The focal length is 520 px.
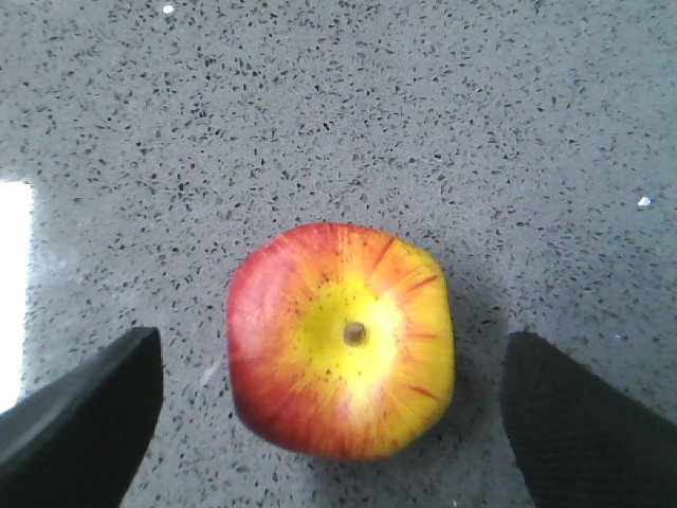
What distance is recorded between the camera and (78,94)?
21.0cm

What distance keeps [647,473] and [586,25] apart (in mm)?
222

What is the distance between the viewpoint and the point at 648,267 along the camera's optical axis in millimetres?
212

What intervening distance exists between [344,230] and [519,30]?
146 mm

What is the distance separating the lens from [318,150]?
0.694ft

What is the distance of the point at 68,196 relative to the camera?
200 mm

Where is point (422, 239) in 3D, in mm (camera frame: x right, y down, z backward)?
(34, 1, -206)

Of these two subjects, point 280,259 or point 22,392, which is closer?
point 280,259

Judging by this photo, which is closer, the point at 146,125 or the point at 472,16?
the point at 146,125

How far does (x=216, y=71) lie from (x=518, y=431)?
0.582 feet

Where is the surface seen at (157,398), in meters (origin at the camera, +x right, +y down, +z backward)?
(-0.039, 0.035, -0.114)

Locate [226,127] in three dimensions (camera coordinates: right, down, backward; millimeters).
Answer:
(-45, -44, -211)

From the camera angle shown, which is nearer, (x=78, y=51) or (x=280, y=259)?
(x=280, y=259)

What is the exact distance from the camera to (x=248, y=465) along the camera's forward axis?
0.604 feet

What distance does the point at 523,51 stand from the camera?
22.9 centimetres

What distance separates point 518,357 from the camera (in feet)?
0.345

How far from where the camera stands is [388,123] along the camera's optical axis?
0.216 meters

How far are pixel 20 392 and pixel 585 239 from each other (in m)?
0.219

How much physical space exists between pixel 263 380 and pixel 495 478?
107mm

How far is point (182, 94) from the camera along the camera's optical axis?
0.697 feet

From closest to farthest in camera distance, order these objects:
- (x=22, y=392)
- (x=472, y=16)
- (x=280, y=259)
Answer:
(x=280, y=259) < (x=22, y=392) < (x=472, y=16)

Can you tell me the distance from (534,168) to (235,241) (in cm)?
12.6

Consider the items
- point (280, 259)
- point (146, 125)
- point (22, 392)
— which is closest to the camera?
point (280, 259)
